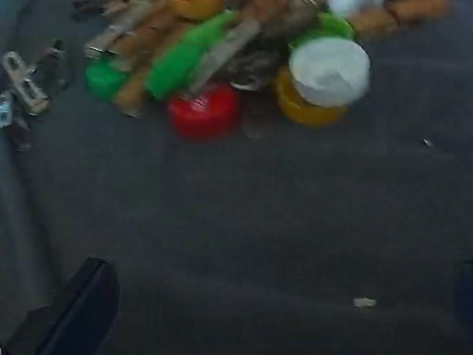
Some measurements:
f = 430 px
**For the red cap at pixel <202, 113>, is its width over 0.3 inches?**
Yep

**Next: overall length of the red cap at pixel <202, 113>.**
3.0 centimetres

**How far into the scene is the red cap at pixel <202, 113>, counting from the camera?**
17.4 centimetres

